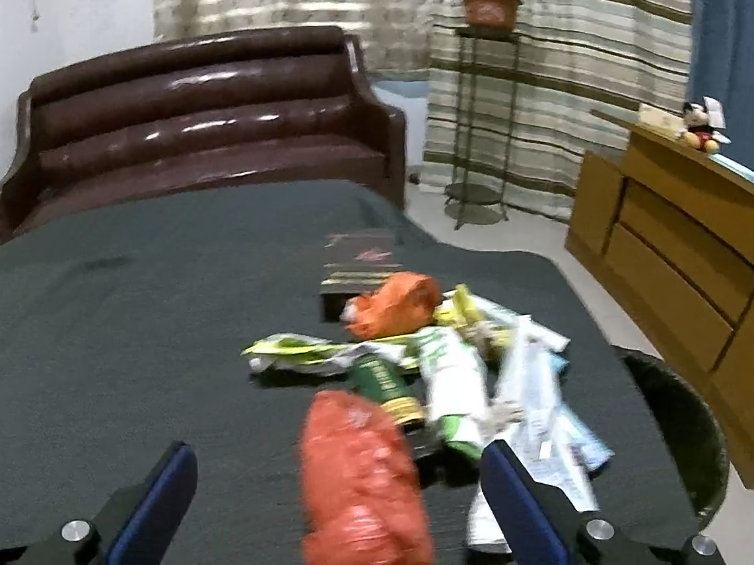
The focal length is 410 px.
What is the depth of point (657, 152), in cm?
87.4
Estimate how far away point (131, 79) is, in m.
1.531
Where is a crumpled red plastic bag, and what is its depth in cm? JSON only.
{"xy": [365, 501], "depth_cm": 11.8}
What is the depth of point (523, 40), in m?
1.427
